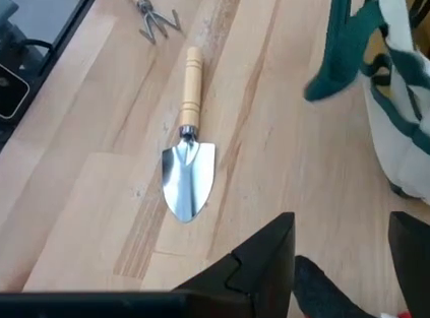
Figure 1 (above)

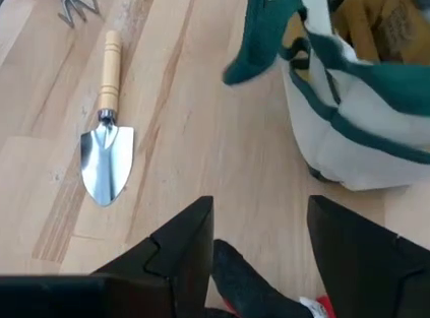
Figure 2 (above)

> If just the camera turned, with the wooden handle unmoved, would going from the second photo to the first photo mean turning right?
no
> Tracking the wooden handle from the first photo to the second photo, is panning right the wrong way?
yes
